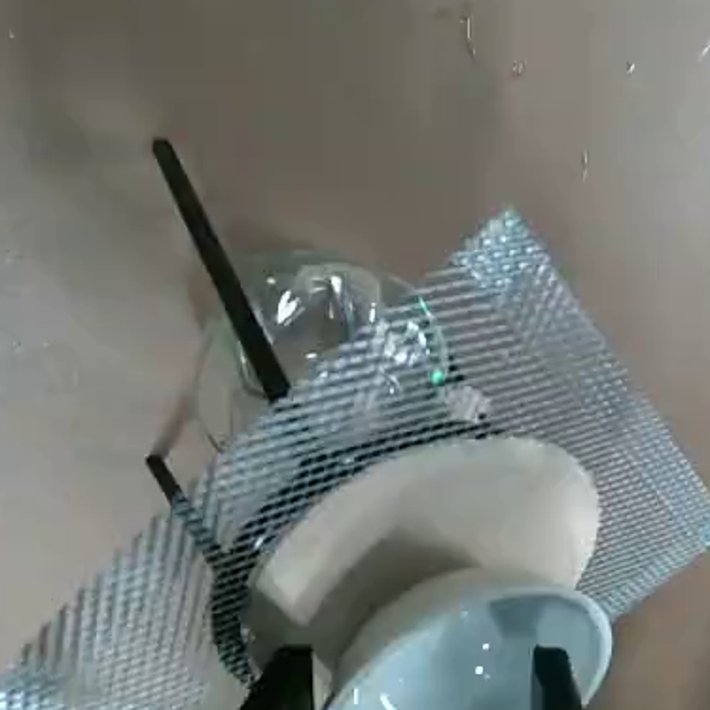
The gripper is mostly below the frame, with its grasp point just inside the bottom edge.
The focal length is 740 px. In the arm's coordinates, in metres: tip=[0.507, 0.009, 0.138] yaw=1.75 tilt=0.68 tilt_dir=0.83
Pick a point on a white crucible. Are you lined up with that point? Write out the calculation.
White crucible: at (421, 684)
Going straight down, the gripper lands at: (424, 680)
Offset right in the picture ≈ -0.003 m
Offset up in the picture ≈ 0.009 m
Picture right, in the arm's axes = (cos(yaw), sin(yaw)) = (cos(1.75), sin(1.75)) = (-0.178, 0.984)
Picture up, in the arm's axes = (-sin(yaw), cos(yaw)) = (-0.984, -0.178)
Move = offset right × picture right + offset up × picture up = -0.003 × (-0.178, 0.984) + 0.009 × (-0.984, -0.178) = (-0.008, -0.005) m
Goal = tip + move = (0.507, 0.009) + (-0.008, -0.005) = (0.499, 0.004) m
Distance to move = √((-0.008)² + (-0.005)²) = 0.009 m
Lined up (within 0.02 m)? 0.009 < 0.02, so yes
